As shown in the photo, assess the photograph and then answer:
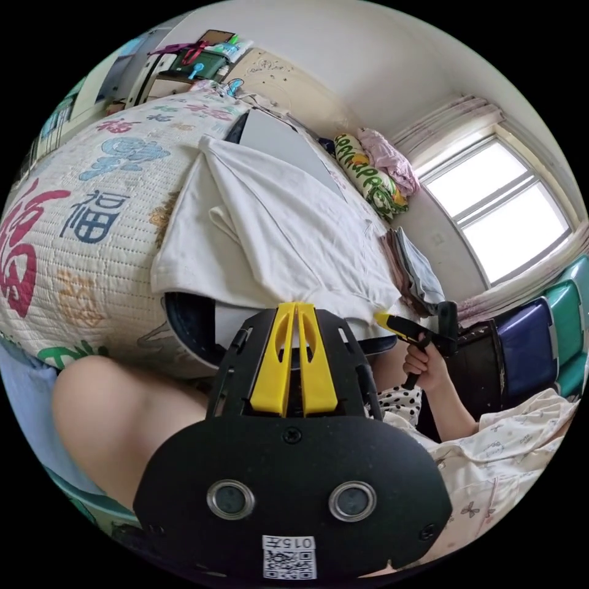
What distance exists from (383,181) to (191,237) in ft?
8.44

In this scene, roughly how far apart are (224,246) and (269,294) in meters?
0.13

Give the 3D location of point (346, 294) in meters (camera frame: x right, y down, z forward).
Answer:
(0.148, -0.022, 0.501)

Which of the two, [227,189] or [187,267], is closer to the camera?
[187,267]

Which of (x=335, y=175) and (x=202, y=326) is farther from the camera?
(x=335, y=175)

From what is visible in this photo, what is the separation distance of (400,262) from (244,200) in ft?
3.94

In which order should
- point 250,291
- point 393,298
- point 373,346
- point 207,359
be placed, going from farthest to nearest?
point 393,298 → point 373,346 → point 250,291 → point 207,359

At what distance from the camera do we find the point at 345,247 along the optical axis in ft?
1.93

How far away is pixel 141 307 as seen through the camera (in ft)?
0.71

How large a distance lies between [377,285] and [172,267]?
0.67 metres

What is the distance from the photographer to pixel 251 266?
32.6 cm

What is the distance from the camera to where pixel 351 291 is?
521 millimetres

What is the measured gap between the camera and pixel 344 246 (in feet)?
1.92

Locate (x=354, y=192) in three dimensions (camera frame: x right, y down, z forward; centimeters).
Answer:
(64.8, -122.7, 167.6)

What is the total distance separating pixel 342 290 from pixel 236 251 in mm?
307

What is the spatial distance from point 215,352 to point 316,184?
700mm

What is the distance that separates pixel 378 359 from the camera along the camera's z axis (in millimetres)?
789

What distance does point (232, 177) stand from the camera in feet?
1.21

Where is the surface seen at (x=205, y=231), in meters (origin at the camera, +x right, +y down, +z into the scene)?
(-0.176, -0.134, 0.291)

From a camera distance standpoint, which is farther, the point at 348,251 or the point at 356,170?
the point at 356,170

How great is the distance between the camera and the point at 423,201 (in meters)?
2.05

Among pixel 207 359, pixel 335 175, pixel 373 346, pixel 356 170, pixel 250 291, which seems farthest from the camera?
pixel 356 170

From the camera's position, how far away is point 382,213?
92.10 inches
